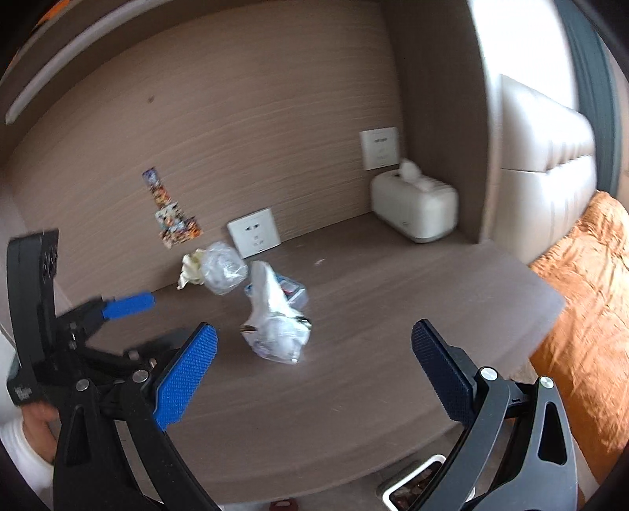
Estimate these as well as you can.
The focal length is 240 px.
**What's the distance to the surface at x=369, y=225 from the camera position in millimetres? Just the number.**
488

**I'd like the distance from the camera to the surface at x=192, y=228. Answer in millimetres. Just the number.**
425

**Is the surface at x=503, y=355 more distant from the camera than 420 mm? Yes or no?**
no

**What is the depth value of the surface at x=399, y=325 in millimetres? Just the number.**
284

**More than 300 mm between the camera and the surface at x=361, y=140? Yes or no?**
yes

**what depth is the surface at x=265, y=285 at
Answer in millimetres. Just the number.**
281

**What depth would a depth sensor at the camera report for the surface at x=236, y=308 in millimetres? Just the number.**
369

